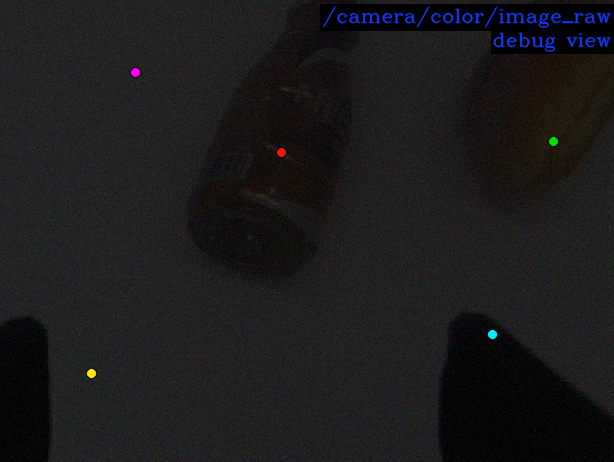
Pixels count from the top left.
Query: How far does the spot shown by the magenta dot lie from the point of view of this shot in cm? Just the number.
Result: 45
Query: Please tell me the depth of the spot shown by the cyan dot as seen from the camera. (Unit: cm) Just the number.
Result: 11
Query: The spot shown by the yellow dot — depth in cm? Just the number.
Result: 36
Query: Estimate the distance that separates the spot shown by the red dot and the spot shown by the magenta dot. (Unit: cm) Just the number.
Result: 13
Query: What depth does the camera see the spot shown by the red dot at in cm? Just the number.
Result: 35
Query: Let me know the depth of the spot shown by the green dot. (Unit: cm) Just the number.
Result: 37
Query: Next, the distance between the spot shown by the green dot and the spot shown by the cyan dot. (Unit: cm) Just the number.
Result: 28
